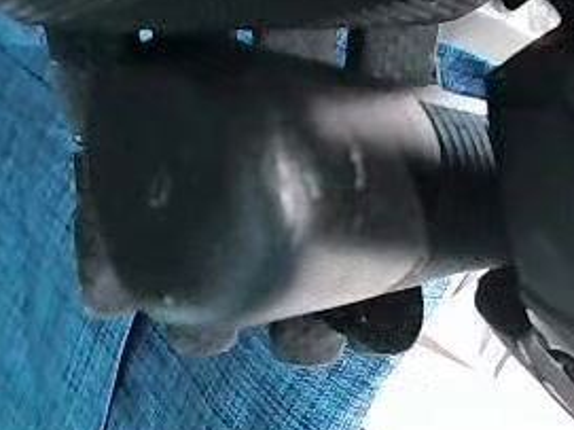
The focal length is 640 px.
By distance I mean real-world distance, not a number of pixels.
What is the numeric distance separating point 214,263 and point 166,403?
0.209m

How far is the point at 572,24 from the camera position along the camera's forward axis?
6.4 cm

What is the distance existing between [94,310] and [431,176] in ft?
0.157

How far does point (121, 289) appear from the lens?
77mm

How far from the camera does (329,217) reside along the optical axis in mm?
71

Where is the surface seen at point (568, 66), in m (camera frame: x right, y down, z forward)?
(0.027, -0.014, 0.063)

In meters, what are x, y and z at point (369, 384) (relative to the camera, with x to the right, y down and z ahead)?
(0.026, 0.054, 0.204)

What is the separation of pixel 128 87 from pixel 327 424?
164 mm

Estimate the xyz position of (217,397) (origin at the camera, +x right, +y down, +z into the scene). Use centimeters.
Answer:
(-2.7, 6.9, 24.2)

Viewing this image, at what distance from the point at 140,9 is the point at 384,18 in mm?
28

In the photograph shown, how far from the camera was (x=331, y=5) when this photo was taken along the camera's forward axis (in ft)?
0.229

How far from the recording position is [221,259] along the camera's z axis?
2.67 inches

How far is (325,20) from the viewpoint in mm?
73

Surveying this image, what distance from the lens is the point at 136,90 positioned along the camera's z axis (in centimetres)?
7.6

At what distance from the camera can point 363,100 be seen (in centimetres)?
8.2

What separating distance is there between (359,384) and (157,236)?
147 millimetres

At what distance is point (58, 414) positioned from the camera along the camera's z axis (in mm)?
309

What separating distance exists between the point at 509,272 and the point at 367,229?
3.5cm
